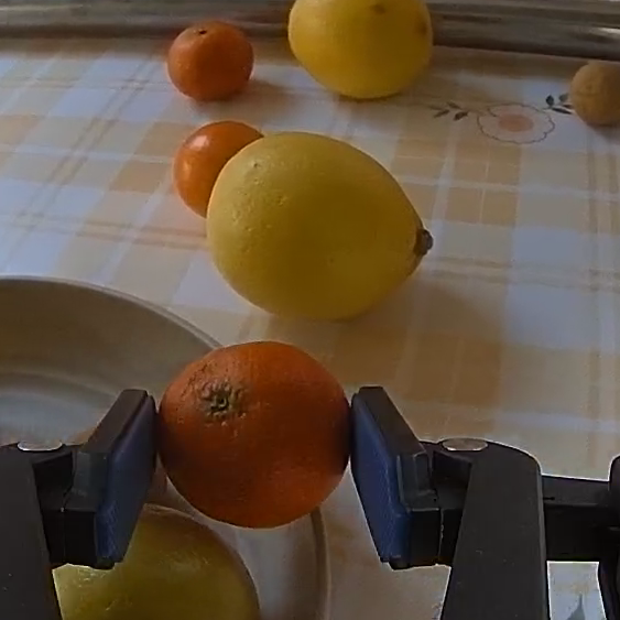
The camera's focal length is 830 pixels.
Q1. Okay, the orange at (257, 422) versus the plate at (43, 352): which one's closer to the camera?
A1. the orange

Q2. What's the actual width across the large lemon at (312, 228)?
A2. approximately 5.8 centimetres

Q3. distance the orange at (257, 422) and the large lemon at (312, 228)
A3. approximately 9.7 centimetres

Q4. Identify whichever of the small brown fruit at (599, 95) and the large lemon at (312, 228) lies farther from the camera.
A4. the small brown fruit

